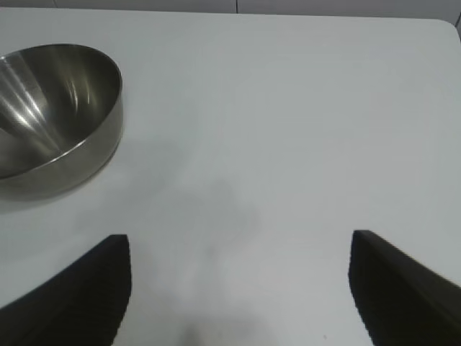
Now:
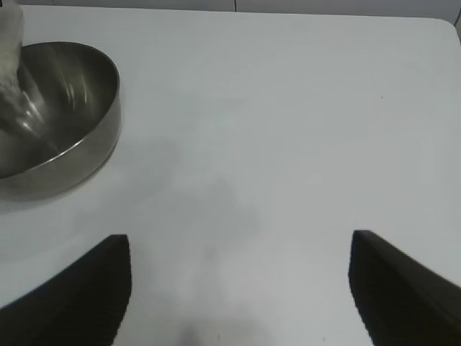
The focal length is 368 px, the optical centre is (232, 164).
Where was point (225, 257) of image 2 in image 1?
[225, 257]
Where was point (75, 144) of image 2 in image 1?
[78, 144]
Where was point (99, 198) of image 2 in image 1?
[100, 198]
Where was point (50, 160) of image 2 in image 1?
[53, 160]
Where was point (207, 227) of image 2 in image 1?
[208, 227]
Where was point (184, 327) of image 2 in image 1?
[184, 326]
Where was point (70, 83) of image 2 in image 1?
[72, 85]
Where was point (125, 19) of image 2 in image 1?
[128, 22]
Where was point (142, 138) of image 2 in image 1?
[143, 138]
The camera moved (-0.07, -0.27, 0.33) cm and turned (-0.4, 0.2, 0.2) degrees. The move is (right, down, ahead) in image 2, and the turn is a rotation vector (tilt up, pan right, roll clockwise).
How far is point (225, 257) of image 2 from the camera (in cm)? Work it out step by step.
Same point in image 1: (225, 257)
Lens distortion: small
Corrected for the turn = (225, 257) rotated by (0.4, -0.2, -0.2) degrees = (224, 254)
Shift in y = 254 − 257 = -3 px, too small to triangulate
Depth ≈ 36.0 cm
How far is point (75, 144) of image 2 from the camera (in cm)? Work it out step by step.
Same point in image 1: (78, 144)
Lens distortion: small
Corrected for the turn = (78, 144) rotated by (0.4, -0.2, -0.2) degrees = (76, 142)
Shift in y = 142 − 144 = -2 px, too small to triangulate
Depth ≈ 35.9 cm
